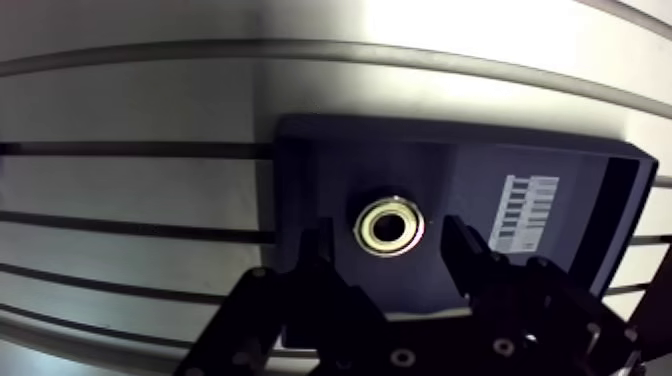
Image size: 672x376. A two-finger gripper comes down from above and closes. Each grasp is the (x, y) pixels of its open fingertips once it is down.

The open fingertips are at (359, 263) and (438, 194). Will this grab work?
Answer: Yes

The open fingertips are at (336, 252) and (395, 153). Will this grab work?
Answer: No

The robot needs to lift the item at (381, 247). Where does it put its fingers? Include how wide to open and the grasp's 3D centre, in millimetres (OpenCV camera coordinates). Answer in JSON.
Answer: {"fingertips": [[333, 238], [436, 204]], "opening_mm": 55, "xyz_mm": [32, 15, 191]}

